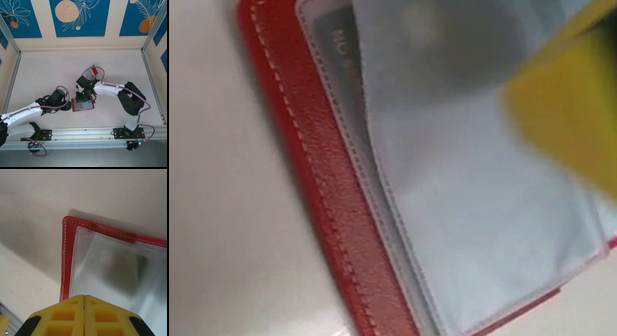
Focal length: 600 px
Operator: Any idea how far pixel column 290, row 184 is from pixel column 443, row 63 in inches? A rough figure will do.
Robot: 2 in
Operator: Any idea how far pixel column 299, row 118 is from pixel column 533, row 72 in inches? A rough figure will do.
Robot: 2 in
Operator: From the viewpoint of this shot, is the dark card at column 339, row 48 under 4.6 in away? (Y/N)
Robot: N
